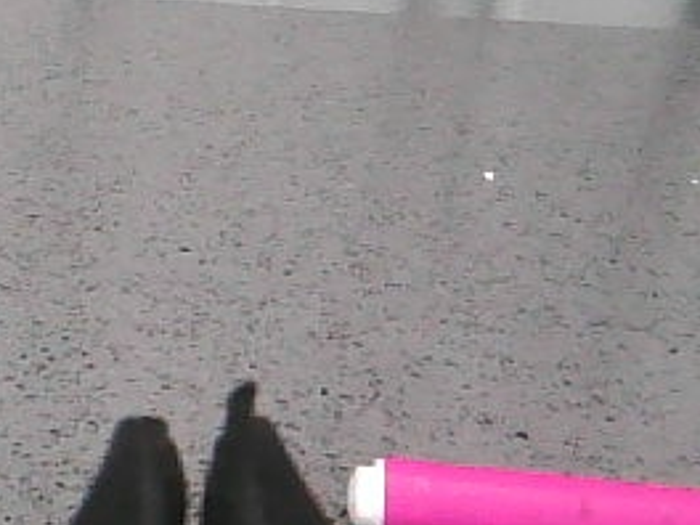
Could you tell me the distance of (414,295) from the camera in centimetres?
36.6

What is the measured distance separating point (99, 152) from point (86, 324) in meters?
0.120

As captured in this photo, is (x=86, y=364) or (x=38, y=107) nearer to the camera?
(x=86, y=364)

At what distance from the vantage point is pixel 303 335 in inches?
13.35

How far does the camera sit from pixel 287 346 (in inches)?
13.09

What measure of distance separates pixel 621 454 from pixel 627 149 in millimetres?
206

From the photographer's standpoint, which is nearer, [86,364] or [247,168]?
[86,364]

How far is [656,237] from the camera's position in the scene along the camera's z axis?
1.383ft

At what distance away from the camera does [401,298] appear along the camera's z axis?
36.3cm

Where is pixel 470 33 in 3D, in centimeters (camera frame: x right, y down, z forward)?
(5.6, -10.7, 61.3)

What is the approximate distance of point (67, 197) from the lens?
40.0 cm

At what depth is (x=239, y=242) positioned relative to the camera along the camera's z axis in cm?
38.4

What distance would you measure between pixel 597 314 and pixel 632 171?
0.118 meters

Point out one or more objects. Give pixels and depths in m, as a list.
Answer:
- pen (690,523): 0.266 m

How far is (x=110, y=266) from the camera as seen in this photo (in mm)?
361

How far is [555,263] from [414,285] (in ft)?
0.158

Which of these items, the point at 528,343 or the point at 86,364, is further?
the point at 528,343

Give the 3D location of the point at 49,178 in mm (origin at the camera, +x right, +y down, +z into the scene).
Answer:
(-96, -26, 411)
